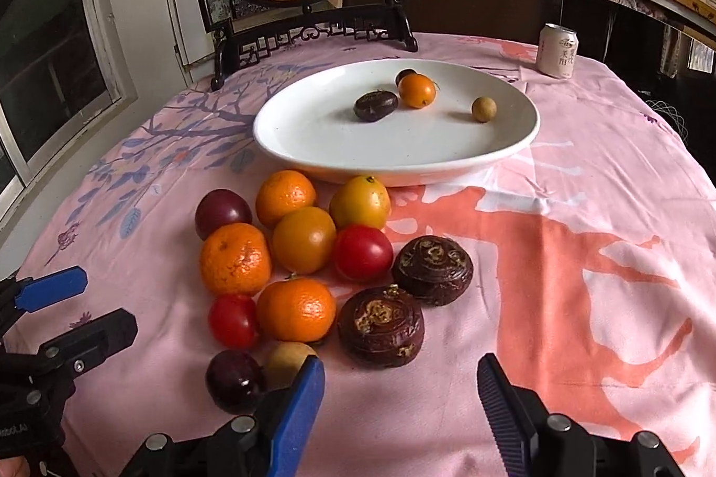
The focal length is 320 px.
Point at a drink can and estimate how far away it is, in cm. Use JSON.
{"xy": [557, 42], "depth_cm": 35.8}
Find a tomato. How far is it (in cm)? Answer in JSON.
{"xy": [361, 255], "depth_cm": 16.2}
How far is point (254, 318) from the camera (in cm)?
14.4
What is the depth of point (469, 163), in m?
0.19
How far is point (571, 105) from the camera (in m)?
0.32
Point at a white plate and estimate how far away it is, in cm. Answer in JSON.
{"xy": [306, 125], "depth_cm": 28.1}
